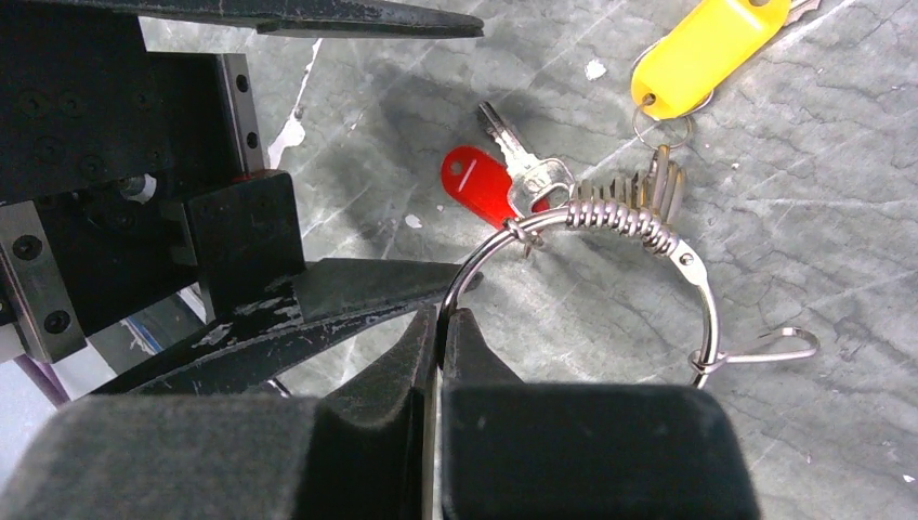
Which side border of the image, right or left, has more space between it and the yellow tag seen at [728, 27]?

left

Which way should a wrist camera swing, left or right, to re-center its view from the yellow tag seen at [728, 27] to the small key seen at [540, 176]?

left

